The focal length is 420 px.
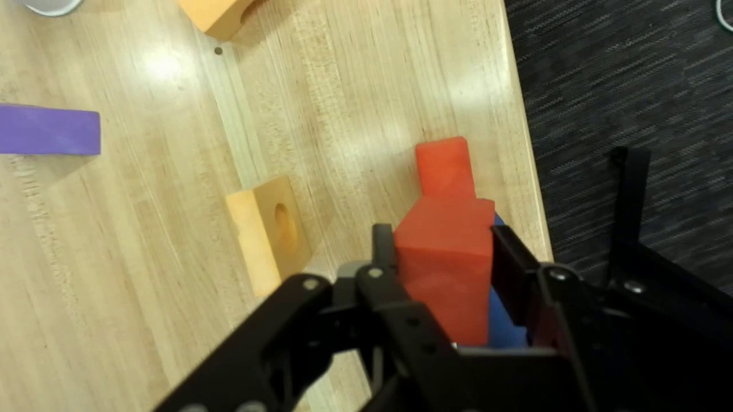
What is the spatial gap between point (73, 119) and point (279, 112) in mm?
174

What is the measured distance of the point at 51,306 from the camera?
411 mm

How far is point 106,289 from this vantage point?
1.309 feet

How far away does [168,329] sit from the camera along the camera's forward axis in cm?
39.9

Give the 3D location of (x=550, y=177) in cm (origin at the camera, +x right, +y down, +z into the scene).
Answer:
(56.3, -8.7, 128.9)

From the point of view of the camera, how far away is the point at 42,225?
39.5cm

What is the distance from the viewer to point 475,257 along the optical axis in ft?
0.48

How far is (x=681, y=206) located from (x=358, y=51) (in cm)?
132.0

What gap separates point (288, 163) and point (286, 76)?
0.228 ft

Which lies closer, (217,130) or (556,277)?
(556,277)

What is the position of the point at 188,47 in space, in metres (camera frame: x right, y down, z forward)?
(-0.146, -0.130, 0.343)

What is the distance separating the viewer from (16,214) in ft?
1.30

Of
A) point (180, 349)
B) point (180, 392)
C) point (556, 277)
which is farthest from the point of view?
point (180, 349)

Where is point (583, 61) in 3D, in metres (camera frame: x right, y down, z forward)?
(0.619, -0.414, 1.202)

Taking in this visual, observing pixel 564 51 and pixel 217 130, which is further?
pixel 564 51

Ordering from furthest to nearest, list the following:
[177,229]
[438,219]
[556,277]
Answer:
1. [177,229]
2. [438,219]
3. [556,277]

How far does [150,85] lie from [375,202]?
21.4cm

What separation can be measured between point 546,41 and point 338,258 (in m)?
1.13

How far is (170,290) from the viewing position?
1.280 feet

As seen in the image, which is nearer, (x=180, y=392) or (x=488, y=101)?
(x=180, y=392)

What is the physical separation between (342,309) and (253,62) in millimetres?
278

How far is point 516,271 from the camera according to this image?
0.451ft

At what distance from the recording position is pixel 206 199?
0.37 metres
